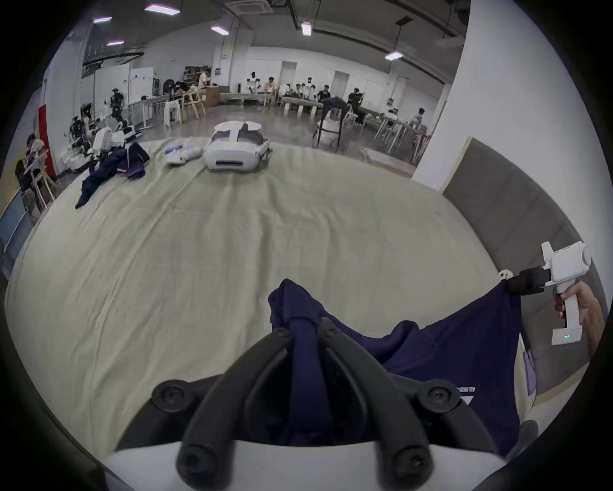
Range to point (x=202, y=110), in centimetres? 322.0 centimetres
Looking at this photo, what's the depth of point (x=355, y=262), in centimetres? 31.8 centimetres
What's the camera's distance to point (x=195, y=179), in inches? 15.6 inches
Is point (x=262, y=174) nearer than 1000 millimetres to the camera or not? yes
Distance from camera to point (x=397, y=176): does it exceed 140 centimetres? no
